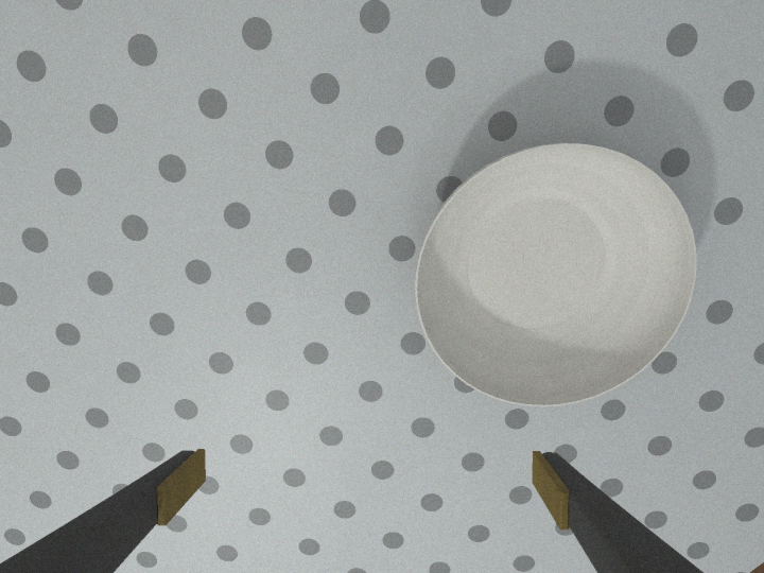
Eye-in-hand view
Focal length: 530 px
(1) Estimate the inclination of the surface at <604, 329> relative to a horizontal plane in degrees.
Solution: 33 degrees
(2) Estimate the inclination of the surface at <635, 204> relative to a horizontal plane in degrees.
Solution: 41 degrees
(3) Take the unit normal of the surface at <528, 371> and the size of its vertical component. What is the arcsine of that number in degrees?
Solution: 46 degrees
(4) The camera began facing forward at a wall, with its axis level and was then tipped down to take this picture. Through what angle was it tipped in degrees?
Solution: 71 degrees
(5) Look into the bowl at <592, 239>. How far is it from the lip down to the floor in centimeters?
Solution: 4 cm
